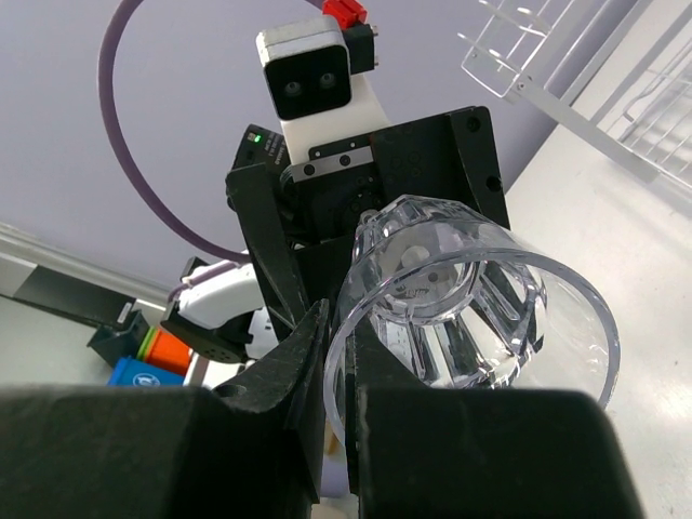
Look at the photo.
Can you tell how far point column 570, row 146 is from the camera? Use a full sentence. Point column 570, row 146 lies at roughly 64.2 centimetres from the camera.
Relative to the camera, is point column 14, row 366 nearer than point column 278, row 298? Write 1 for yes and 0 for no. 0
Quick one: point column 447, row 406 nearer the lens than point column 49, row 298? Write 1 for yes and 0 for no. 1
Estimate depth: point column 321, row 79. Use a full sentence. Along the camera's viewing axis, point column 321, row 79 is 21.3 centimetres out.
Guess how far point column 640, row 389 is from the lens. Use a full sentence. The z-distance from the camera to point column 640, row 389 is 41.1 centimetres.
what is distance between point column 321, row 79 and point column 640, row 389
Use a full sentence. Measured in 3D, the distance from point column 321, row 79 to point column 640, row 389 is 41.9 centimetres.
